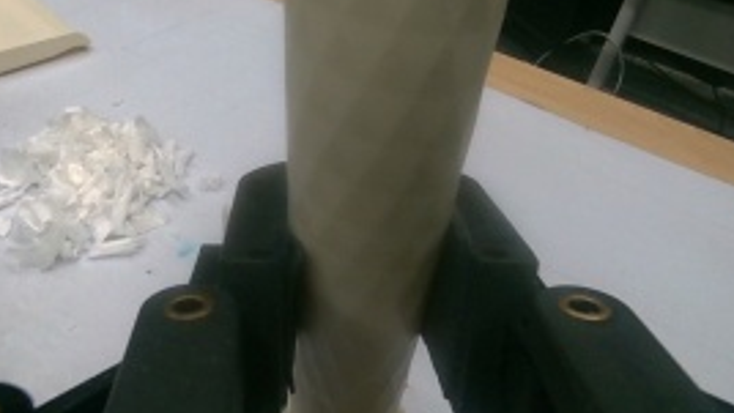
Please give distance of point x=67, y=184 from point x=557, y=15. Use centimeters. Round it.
170 centimeters
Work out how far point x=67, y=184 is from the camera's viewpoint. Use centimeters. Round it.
32 centimeters
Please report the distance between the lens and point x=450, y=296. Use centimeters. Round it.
9 centimeters
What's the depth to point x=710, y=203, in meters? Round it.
0.40 meters
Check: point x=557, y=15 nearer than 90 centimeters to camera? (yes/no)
No
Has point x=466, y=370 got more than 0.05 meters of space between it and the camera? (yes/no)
Yes
